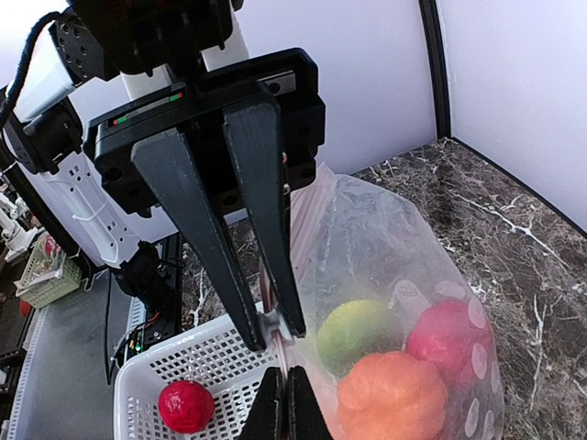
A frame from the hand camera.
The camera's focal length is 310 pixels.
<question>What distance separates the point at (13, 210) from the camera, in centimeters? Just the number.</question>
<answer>91</answer>
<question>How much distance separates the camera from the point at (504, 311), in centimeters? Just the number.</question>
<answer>35</answer>
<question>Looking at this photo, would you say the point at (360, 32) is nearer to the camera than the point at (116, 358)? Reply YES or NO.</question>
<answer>NO</answer>
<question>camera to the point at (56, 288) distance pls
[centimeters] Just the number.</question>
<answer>67</answer>
